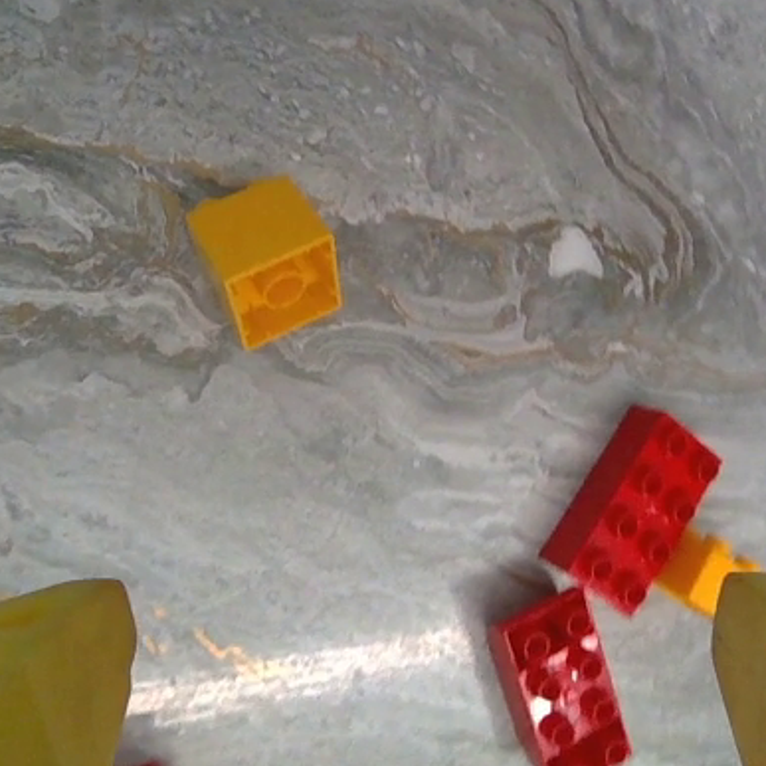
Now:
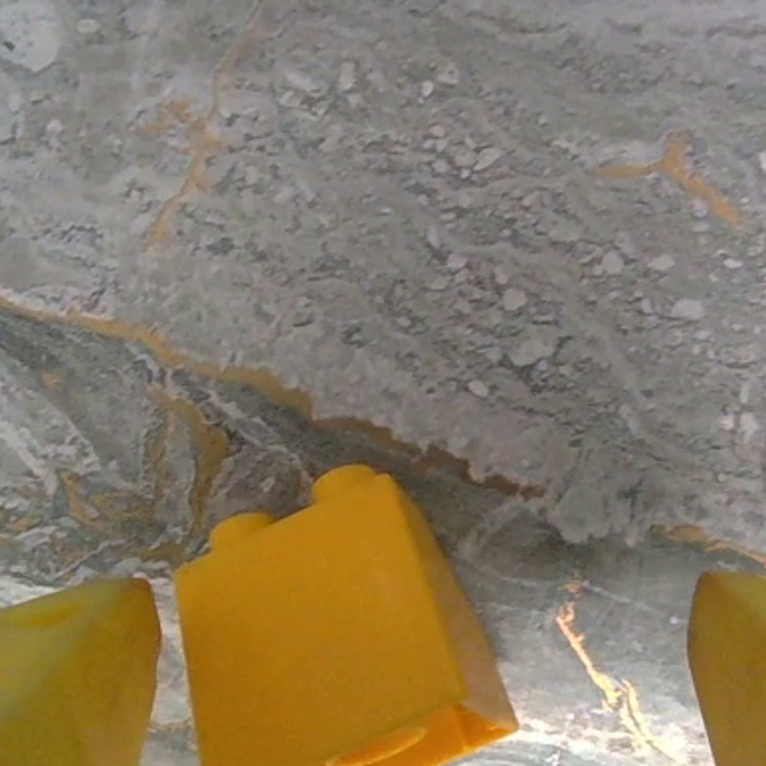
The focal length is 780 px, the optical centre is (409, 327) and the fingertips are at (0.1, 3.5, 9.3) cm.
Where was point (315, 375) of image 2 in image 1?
[218, 160]
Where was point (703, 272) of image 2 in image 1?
[384, 93]
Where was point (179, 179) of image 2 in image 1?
[133, 71]
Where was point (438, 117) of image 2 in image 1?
[254, 33]
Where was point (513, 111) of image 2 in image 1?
[287, 28]
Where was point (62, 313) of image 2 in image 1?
[82, 144]
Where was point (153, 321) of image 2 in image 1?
[132, 143]
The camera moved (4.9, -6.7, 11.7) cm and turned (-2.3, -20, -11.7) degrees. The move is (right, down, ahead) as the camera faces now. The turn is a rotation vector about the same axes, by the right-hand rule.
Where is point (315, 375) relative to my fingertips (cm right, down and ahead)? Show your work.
Same point in image 1: (218, 160)
Lens distortion: small
Corrected for the turn = (218, 160) rotated by (2.3, 20, 11.7) degrees = (533, 122)
Shift in y = 122 − 375 = -253 px
Pixels from centre = 122 − 327 = -205 px
Depth = (focal length × move down − pixels from centre × move ahead) / shift = (780 × (-6.7) − (-205) × 11.7) / (-253) = (-5226 − (-2398.5)) / (-253) = -2827.5 / (-253) = 11.2 cm
Right of the camera = (x − centre x) × depth / focal length = (315 − 409) × 11.2 / 780 = -1.3 cm
Down from the camera = (y − centre y) × depth / focal length = (375 − 327) × 11.2 / 780 = 0.7 cm
Offset = (right, down, depth) − fingertips = (-1.3, 0.7, 11.2) − (0.1, 3.5, 9.3) = (-1.4, -2.8, 1.9) cm
Is that point where the fingertips would close? no
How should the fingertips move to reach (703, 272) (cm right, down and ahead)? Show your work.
Same point in image 1: (384, 93)
Lens distortion: small
Corrected for the turn = (384, 93) rotated by (2.3, 20, 11.7) degrees = (721, 71)
Shift in y = 71 − 272 = -201 px
Pixels from centre = 71 − 327 = -256 px
Depth = (focal length × move down − pixels from centre × move ahead) / shift = (780 × (-6.7) − (-256) × 11.7) / (-201) = (-5226 − (-2995.2)) / (-201) = -2230.8 / (-201) = 11.1 cm
Right of the camera = (x − centre x) × depth / focal length = (703 − 409) × 11.1 / 780 = 4.2 cm
Down from the camera = (y − centre y) × depth / focal length = (272 − 327) × 11.1 / 780 = -0.8 cm
Offset = (right, down, depth) − fingertips = (4.2, -0.8, 11.1) − (0.1, 3.5, 9.3) = (4.1, -4.3, 1.8) cm
Is that point where the fingertips would close? no
